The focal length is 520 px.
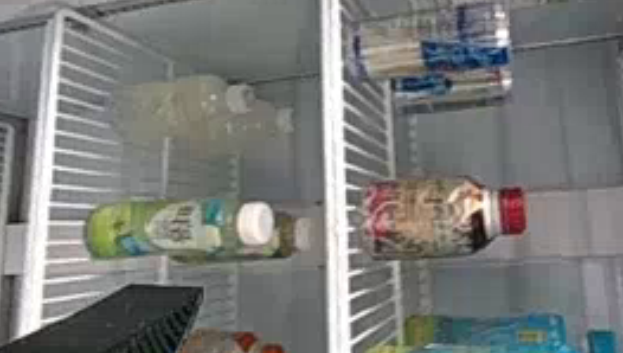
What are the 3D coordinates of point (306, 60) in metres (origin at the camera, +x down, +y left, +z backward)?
(-0.158, 0.005, -0.698)

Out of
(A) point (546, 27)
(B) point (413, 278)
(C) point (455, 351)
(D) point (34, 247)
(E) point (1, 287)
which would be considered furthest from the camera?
(E) point (1, 287)

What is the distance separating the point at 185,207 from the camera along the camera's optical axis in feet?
1.657

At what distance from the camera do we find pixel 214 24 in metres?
0.576

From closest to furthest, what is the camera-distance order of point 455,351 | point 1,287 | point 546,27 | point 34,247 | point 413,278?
point 455,351, point 34,247, point 546,27, point 413,278, point 1,287

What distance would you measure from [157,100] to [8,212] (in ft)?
1.894

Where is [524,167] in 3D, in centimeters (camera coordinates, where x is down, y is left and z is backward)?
(-1.2, -28.6, -65.8)

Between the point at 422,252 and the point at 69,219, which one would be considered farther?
the point at 69,219

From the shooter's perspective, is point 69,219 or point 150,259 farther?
point 150,259

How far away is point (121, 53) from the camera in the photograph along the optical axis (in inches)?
23.85

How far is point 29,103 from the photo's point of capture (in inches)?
35.44

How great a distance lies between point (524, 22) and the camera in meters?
0.561

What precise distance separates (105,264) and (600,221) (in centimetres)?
57.0

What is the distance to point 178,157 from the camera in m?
0.686

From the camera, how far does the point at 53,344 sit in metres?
0.140

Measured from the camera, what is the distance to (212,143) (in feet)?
2.025

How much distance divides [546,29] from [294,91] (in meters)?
0.373

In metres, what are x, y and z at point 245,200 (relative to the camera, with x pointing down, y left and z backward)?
(0.034, 0.096, -0.804)

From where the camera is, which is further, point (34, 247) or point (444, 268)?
point (444, 268)

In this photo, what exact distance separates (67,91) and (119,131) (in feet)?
0.204

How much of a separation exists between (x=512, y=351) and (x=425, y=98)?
10.86 inches

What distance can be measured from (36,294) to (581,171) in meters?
0.609

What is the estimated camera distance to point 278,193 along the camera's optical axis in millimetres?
791
